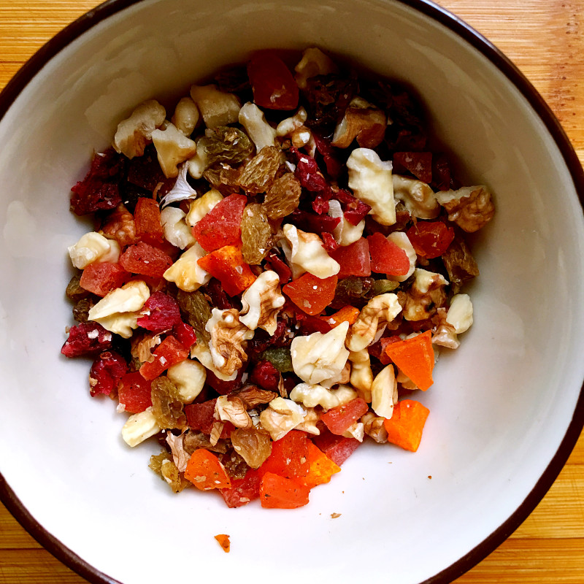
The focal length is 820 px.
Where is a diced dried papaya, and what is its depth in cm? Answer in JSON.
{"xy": [228, 269], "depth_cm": 18.7}
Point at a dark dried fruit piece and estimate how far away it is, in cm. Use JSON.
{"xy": [255, 234], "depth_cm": 18.5}
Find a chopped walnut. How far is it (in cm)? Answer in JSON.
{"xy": [228, 340], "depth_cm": 18.8}
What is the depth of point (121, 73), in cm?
17.9
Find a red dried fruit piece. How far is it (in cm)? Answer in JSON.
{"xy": [98, 185], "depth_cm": 19.3}
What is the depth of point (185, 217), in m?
0.193
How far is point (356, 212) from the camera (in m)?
0.187
